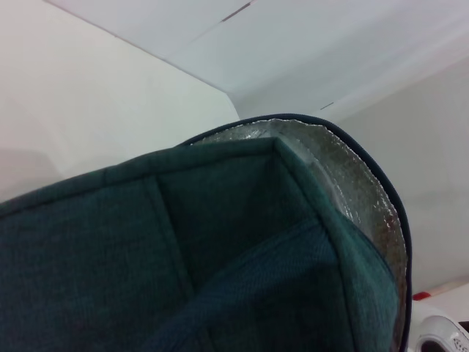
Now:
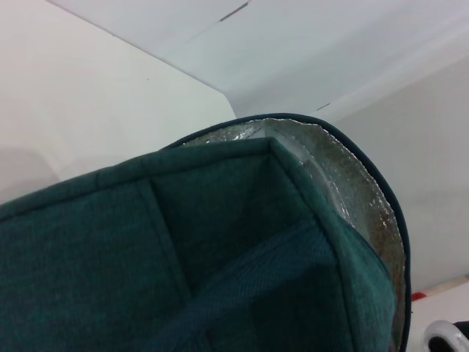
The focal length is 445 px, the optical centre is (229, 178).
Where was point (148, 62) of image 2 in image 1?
[151, 63]
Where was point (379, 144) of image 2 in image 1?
[383, 143]
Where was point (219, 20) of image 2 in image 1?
[221, 21]
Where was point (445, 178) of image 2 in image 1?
[448, 178]
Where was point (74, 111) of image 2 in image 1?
[77, 111]
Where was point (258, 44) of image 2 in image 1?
[260, 44]
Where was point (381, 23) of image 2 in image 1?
[383, 23]
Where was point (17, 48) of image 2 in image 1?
[21, 48]
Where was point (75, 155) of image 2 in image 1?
[78, 154]
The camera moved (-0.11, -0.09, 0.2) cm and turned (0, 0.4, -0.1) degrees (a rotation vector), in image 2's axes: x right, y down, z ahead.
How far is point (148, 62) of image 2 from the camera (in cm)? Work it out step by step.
Match in image 1: (151, 63)
Lens distortion: small
Without the rotation = (151, 63) rotated by (0, -0.4, 0.1) degrees = (148, 63)
Shift in y = 63 - 62 = 1 px, too small to triangulate
Depth by eye ≈ 57.8 cm
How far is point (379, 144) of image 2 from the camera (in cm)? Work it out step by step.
Match in image 1: (383, 143)
Lens distortion: small
Without the rotation = (383, 143) rotated by (0, -0.4, 0.1) degrees = (380, 143)
Shift in x = 380 - 379 = 1 px, too small to triangulate
Depth by eye ≈ 128.7 cm
